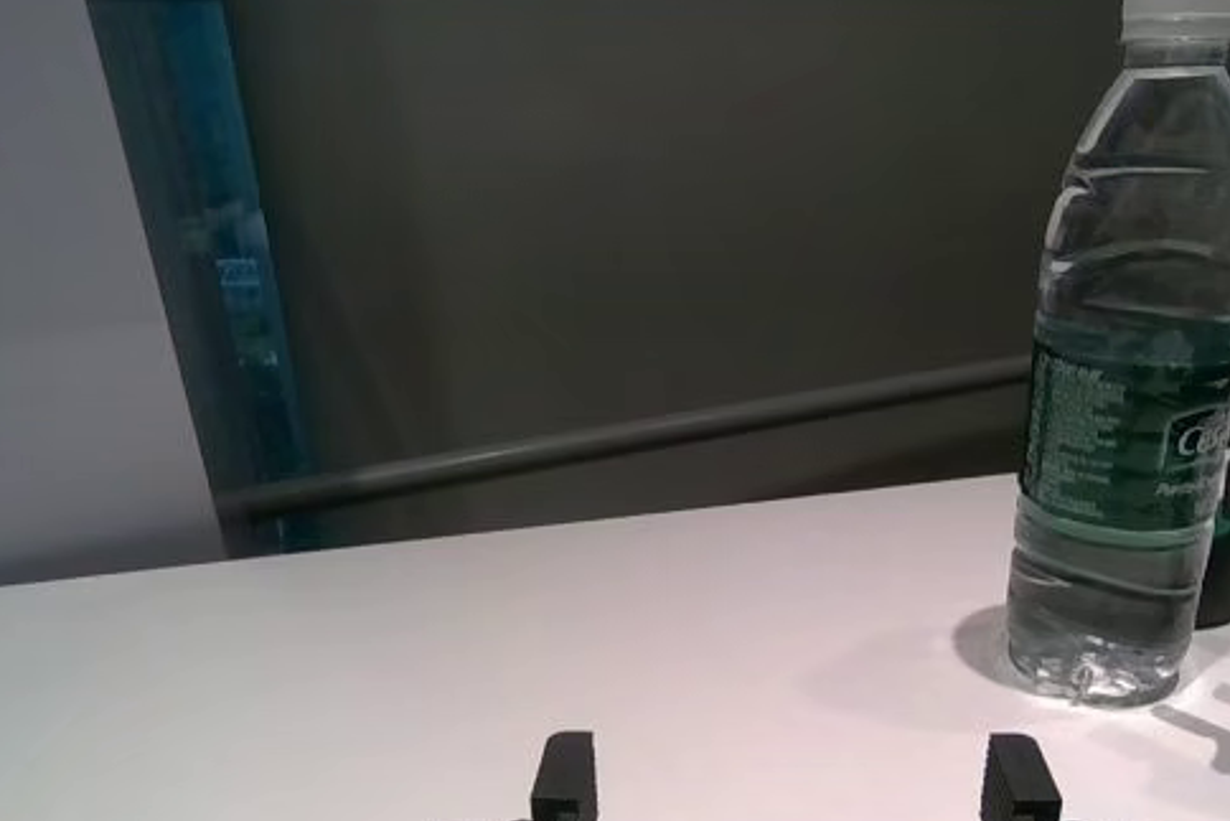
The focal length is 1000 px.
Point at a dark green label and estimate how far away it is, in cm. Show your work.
Pixel: (1129, 435)
Endpoints: (1029, 430), (1223, 450)
Apparent span = √((1223 − 1029)² + (450 − 430)²) = 195 px
Real span ≈ 5.7 cm
Distance = focal length × real span ÷ apparent span = 1000 × 5.7 ÷ 195 = 29.2 cm
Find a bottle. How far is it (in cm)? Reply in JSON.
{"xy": [1149, 263], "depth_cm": 27.8}
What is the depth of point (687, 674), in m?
0.359
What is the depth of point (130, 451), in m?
0.450
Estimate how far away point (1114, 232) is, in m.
0.281
